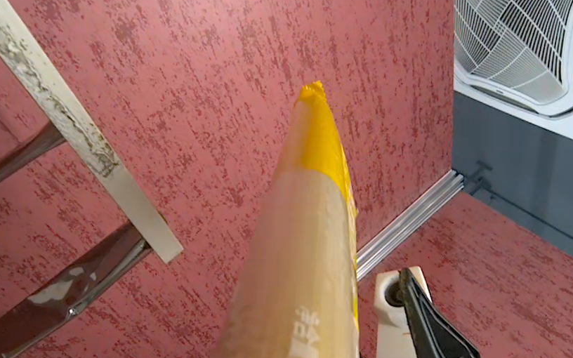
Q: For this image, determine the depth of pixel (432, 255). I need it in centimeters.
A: 99.9 cm
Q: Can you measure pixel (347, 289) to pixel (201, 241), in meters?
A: 0.649 m
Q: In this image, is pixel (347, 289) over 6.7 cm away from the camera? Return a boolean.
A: True
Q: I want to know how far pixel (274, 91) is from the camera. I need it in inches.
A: 26.9 in
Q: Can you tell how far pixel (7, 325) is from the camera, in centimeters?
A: 28.3 cm
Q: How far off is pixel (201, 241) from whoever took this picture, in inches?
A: 28.7 in
